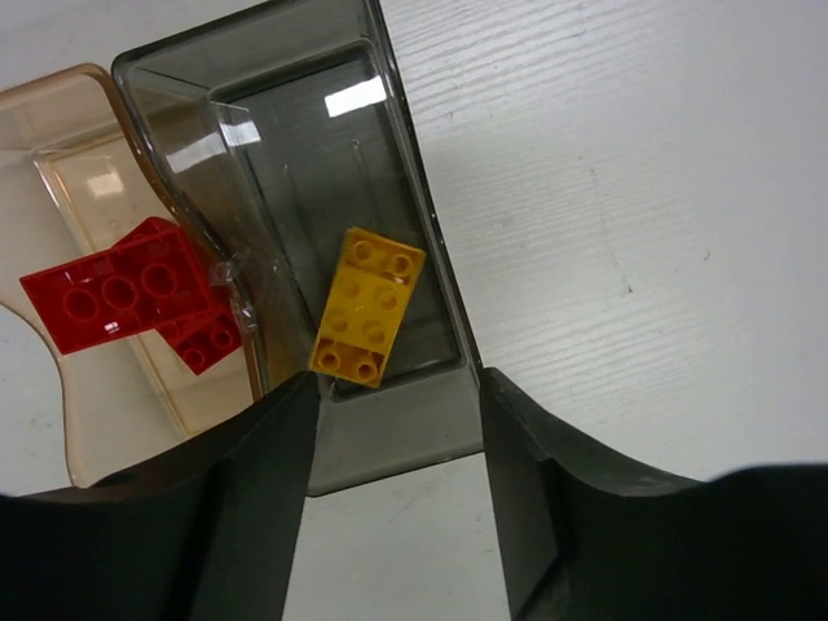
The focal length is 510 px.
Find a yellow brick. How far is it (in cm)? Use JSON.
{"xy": [369, 307], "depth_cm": 20.6}
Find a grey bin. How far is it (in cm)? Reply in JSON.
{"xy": [401, 434], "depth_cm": 21.1}
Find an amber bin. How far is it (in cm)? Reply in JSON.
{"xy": [78, 117], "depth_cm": 18.5}
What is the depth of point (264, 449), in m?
0.10
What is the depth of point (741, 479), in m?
0.03
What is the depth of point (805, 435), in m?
0.27
